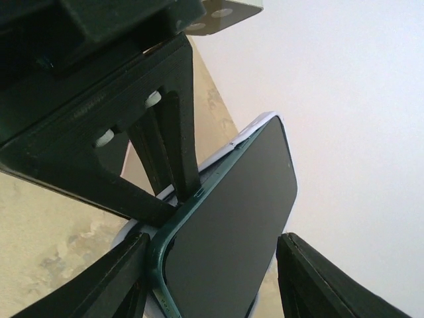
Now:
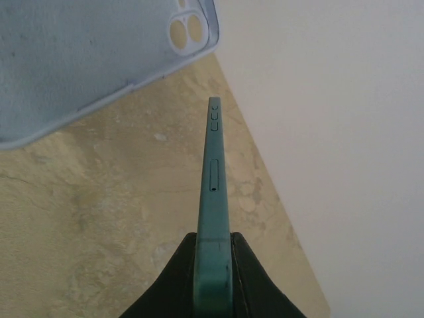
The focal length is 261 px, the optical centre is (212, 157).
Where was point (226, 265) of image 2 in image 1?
on the gripper
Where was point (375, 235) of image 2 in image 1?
out of view
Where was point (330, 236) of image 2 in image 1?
out of view
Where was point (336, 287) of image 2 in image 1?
out of view
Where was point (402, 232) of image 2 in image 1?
out of view
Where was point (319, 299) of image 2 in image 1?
out of view
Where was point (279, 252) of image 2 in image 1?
out of view
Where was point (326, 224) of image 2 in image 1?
out of view
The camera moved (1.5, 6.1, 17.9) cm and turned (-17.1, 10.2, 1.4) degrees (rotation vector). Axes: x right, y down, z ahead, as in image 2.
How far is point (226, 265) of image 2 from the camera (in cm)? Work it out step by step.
In image 1: it moves with the camera, so can't triangulate
Estimated depth ≈ 7.1 cm
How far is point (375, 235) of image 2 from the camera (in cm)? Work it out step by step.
In image 1: out of view, so can't triangulate
Estimated depth ≈ 41.1 cm
